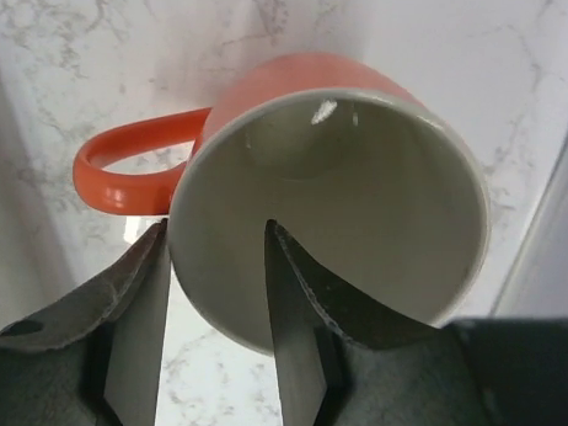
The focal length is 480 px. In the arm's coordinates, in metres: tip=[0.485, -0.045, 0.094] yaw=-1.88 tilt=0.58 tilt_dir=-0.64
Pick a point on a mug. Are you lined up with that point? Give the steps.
Mug: at (323, 168)
Spot straight below the gripper: (208, 217)
Offset right in the picture ~ 0.063 m
Offset up in the picture ~ -0.004 m
Picture right, in the arm's axes = (cos(yaw), sin(yaw)) = (cos(-1.88), sin(-1.88)) = (-0.304, -0.953)
Picture up, in the arm's axes = (-sin(yaw), cos(yaw)) = (0.953, -0.304)
Move = offset right * picture right + offset up * picture up = 0.063 * (-0.304, -0.953) + (-0.004) * (0.953, -0.304) = (-0.023, -0.059) m
Target = tip + move = (0.485, -0.045) + (-0.023, -0.059) = (0.462, -0.104) m
Distance to move = sqrt((-0.023)**2 + (-0.059)**2) = 0.063 m
Lined up (within 0.02 m)? 0.063 >= 0.02, so no
